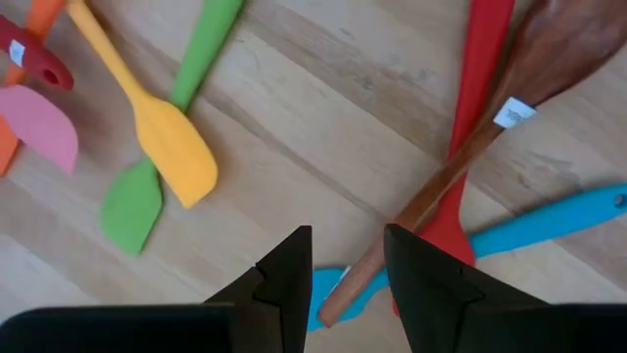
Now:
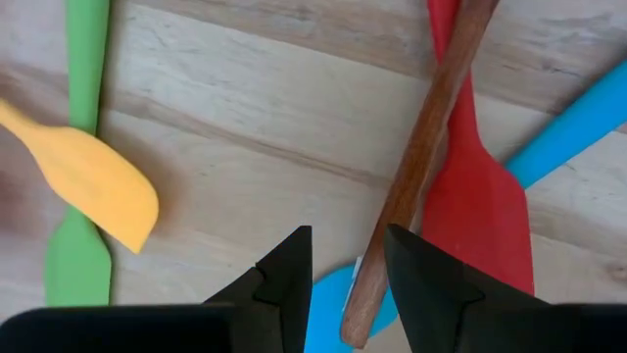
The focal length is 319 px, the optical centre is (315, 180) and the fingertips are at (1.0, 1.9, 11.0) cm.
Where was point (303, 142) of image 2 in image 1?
[334, 172]
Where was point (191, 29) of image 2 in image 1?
[284, 65]
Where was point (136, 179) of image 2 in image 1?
[205, 155]
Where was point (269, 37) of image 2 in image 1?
[338, 91]
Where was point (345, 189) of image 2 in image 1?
[355, 214]
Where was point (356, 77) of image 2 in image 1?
[389, 141]
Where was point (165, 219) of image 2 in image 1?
[216, 190]
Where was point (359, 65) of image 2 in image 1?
[395, 134]
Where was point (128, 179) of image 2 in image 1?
[199, 153]
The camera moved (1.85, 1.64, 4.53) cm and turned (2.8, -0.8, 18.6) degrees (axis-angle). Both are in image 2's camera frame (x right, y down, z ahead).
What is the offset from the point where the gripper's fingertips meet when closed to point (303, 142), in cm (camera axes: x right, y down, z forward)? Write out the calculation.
In image 1: (334, 172)
Lens distortion: small
With the camera's turn undone = (334, 172) rotated by (-2.8, 0.8, -18.6) degrees = (337, 181)
Disparity in y = 181 − 142 = 39 px
Pixels from centre = 181 − 180 = 1 px
Depth = (focal length × move down − pixels from centre × move ahead) ÷ disparity = (319 × 1.64 − 1 × 4.53) ÷ 39 = (523.16 − 4.53) ÷ 39 = 518.63 ÷ 39 = 13.3 cm
Right of the camera = (x − centre x) × depth ÷ focal length = (303 − 315) × 13.3 ÷ 319 = -0.5 cm
Down from the camera = (y − centre y) × depth ÷ focal length = (142 − 180) × 13.3 ÷ 319 = -1.6 cm
Offset = (right, down, depth) − fingertips = (-0.5, -1.6, 13.3) − (1.0, 1.9, 11.0) = (-1.5, -3.5, 2.3) cm
Would closing now pinch that exact spot? no
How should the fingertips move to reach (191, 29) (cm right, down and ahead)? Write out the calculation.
In image 1: (284, 65)
Lens distortion: small
With the camera's turn undone = (284, 65) rotated by (-2.8, 0.8, -18.6) degrees = (257, 97)
Disparity in y = 97 − 29 = 68 px
Pixels from centre = 97 − 180 = -83 px
Depth = (focal length × move down − pixels from centre × move ahead) ÷ disparity = (319 × 1.64 − (-83) × 4.53) ÷ 68 = (523.16 − (-375.99)) ÷ 68 = 899.15 ÷ 68 = 13.2 cm
Right of the camera = (x − centre x) × depth ÷ focal length = (191 − 315) × 13.2 ÷ 319 = -5.1 cm
Down from the camera = (y − centre y) × depth ÷ focal length = (29 − 180) × 13.2 ÷ 319 = -6.2 cm
Offset = (right, down, depth) − fingertips = (-5.1, -6.2, 13.2) − (1.0, 1.9, 11.0) = (-6.1, -8.1, 2.2) cm
Would closing now pinch that exact spot? no
